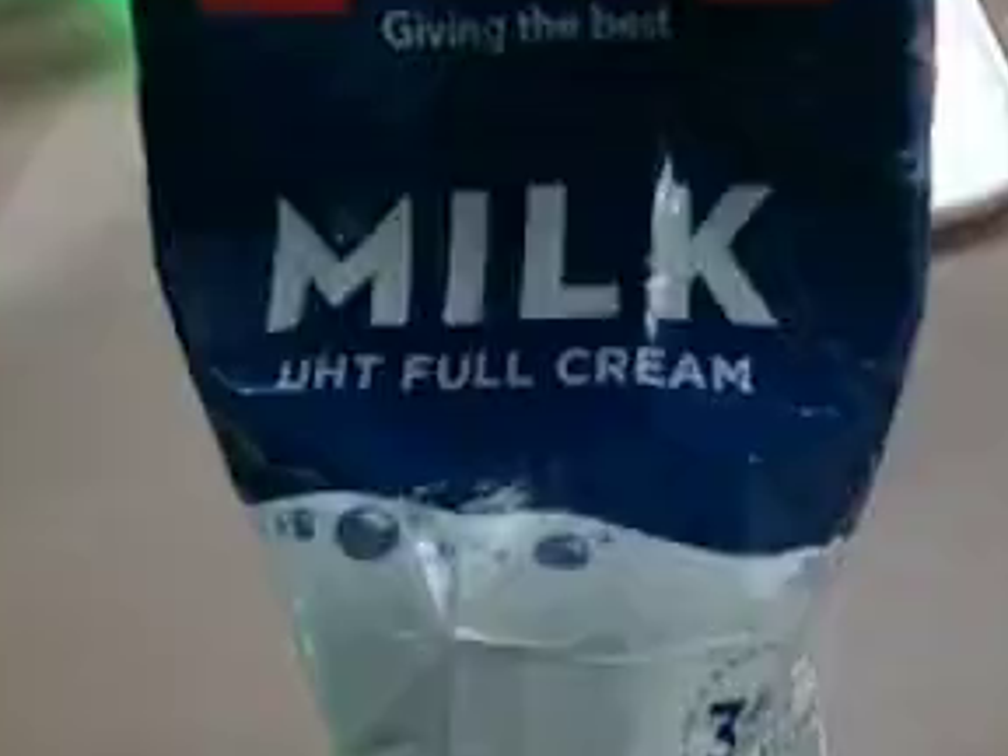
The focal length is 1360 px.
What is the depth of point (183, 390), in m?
0.561
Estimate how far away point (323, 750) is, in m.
0.403
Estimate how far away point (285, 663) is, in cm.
43.3
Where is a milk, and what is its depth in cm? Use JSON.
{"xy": [547, 162], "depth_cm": 9.7}
